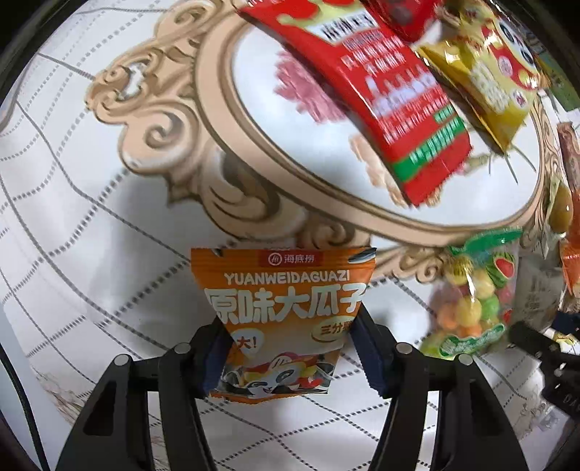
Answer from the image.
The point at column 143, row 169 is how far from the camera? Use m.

Depth: 0.086 m.

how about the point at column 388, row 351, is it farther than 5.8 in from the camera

Nope

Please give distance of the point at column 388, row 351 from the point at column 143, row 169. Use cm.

Roughly 12.9 cm in a straight line.

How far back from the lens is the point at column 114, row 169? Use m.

0.086 m from the camera.

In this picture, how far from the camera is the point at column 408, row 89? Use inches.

It's roughly 2.7 in from the lens.

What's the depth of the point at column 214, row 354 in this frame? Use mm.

The depth is 67 mm.

